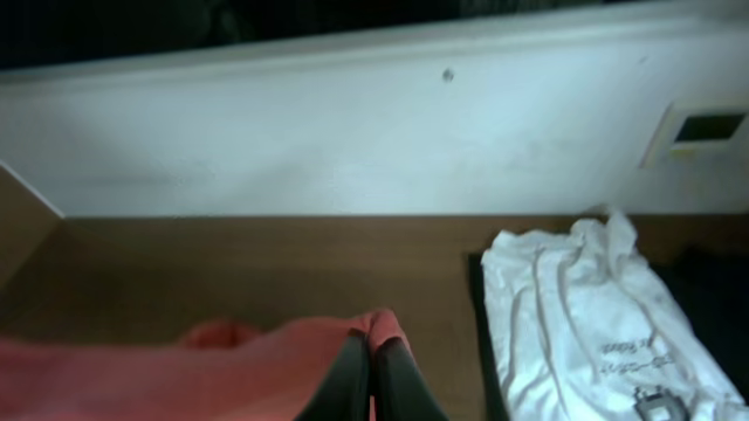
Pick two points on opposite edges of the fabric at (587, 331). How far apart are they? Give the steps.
True size ≈ 27.1 cm
Edge pixels: (493, 347), (683, 316)
Size in the image = √((683 - 493)² + (347 - 316)²) = 193 px
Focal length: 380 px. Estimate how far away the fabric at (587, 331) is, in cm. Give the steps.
Distance = focal length × true size / size in the image = 380 × 27.1 / 193 = 53.4 cm
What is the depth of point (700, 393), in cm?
50.2
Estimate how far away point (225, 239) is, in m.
0.893
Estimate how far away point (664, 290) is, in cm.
56.8
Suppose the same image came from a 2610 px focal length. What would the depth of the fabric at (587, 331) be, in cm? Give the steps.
Distance = focal length × true size / size in the image = 2610 × 27.1 / 193 = 366.5 cm
